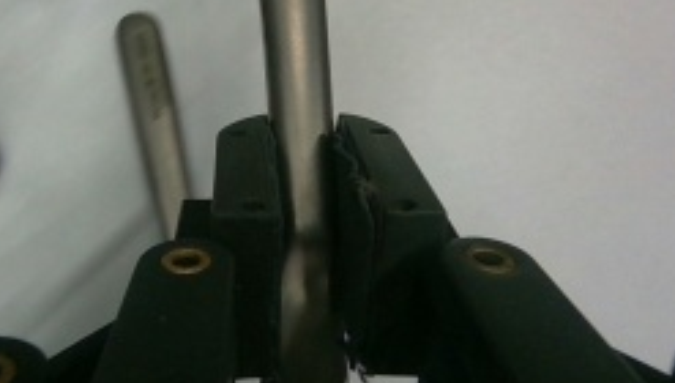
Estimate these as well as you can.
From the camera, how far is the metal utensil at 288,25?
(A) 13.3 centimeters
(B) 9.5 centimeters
B
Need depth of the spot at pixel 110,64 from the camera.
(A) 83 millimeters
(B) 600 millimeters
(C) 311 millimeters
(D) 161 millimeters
D
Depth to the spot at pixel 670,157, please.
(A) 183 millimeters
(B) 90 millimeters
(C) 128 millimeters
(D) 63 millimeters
A
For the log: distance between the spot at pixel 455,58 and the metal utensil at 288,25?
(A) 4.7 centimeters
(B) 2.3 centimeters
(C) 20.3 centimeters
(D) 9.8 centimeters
D
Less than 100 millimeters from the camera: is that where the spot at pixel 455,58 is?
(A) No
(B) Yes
A
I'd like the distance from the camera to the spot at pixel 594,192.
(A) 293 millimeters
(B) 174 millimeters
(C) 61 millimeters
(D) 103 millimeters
B
